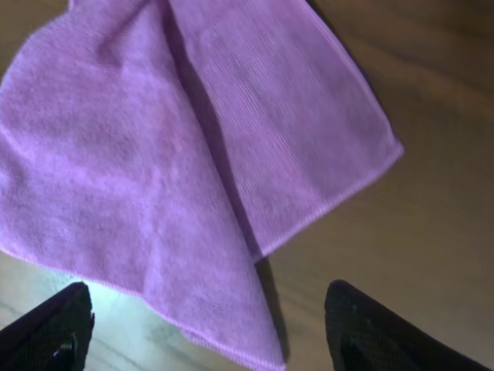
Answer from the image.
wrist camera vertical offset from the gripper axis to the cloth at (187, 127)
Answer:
About 1.4 cm up.
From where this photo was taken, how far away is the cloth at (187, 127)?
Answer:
21.7 cm from the camera.
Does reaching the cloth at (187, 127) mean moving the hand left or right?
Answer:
The cloth at (187, 127)? left.
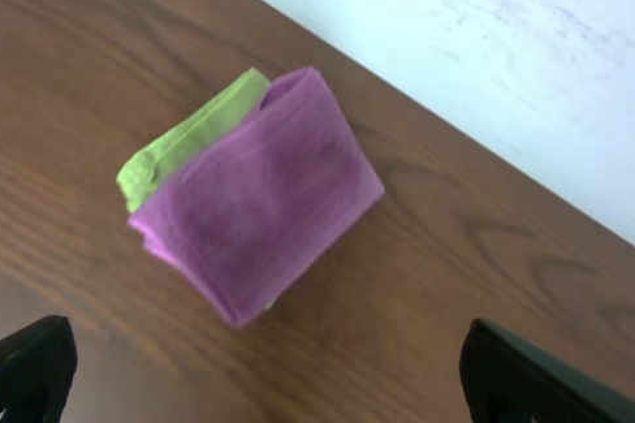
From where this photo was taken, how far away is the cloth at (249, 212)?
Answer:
27.9 cm from the camera.
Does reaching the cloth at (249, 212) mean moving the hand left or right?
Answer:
The cloth at (249, 212)? left.
